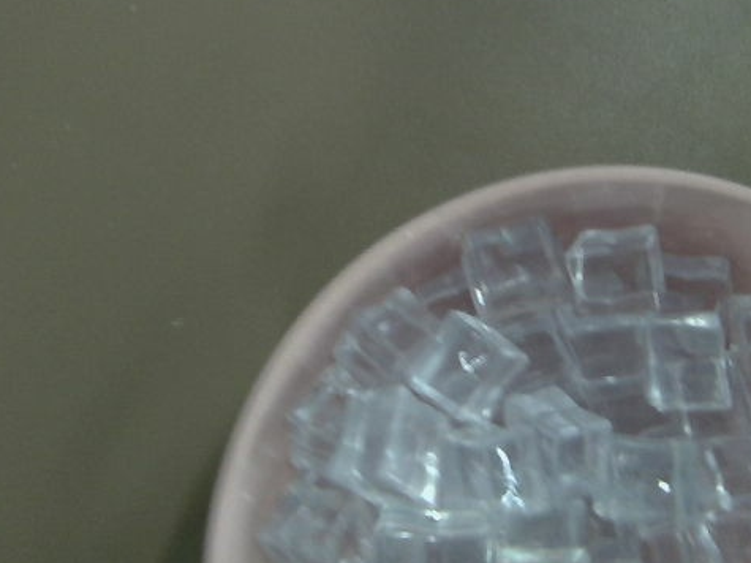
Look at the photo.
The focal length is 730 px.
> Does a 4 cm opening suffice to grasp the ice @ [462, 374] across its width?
yes
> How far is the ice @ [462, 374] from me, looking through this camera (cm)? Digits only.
20.2
